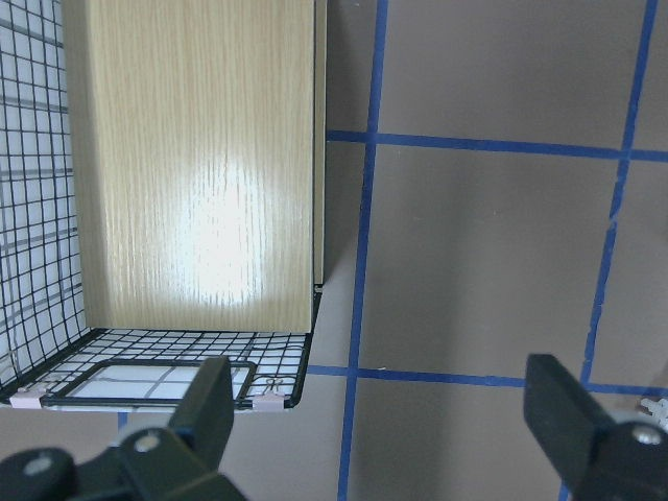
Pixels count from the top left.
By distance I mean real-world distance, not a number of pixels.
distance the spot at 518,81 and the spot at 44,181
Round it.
Straight line: 44 centimetres.
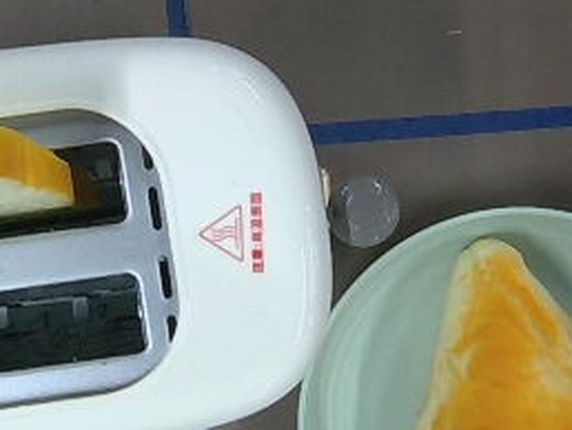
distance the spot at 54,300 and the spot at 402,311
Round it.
Straight line: 21 centimetres.
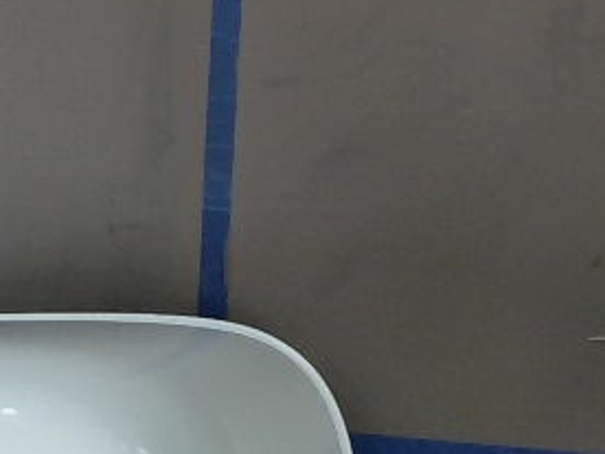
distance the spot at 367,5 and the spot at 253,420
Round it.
Straight line: 16 centimetres.
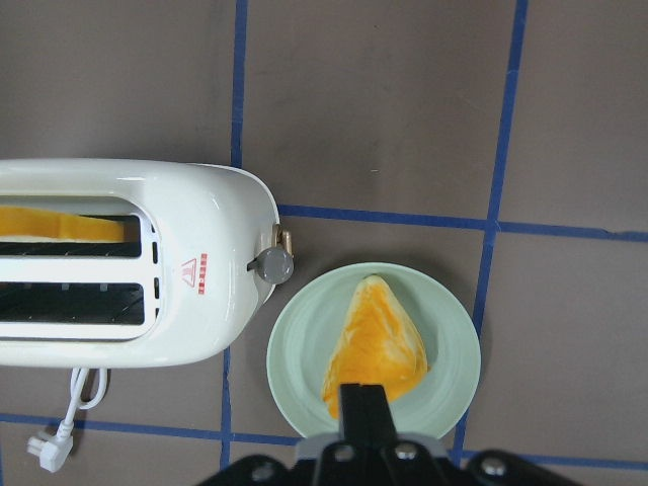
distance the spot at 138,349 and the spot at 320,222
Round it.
Straight line: 21 centimetres.
